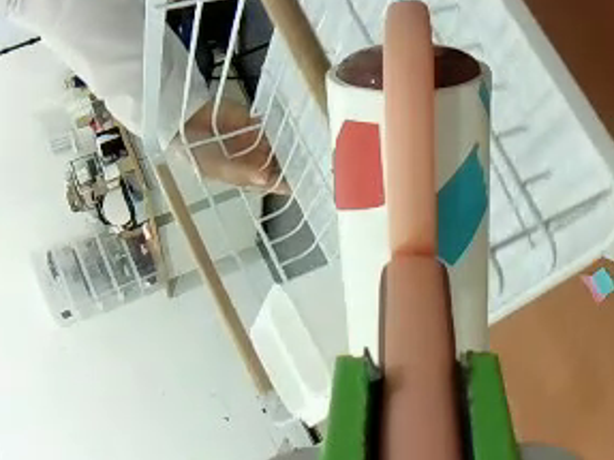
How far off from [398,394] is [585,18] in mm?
490

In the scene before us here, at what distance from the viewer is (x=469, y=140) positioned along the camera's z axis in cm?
20.1

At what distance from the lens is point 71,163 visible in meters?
4.892

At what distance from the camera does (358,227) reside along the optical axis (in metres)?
0.215

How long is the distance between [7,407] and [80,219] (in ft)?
4.821

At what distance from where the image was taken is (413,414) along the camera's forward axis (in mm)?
135

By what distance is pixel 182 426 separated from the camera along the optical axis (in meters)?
5.125

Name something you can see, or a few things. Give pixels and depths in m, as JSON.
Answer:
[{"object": "handle", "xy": [420, 384], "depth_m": 0.141}]

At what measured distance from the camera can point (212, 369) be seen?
530.9cm

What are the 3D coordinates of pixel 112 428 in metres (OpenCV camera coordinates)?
(-1.347, 1.335, 5.054)

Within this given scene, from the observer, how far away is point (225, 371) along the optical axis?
5.314 m

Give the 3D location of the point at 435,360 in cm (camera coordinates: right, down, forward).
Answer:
(2.5, 2.6, 14.8)

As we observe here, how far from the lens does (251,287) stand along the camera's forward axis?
18.101 feet

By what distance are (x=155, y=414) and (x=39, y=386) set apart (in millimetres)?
833

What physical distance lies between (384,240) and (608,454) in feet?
2.161

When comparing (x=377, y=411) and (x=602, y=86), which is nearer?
(x=377, y=411)

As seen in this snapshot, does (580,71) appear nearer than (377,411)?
No
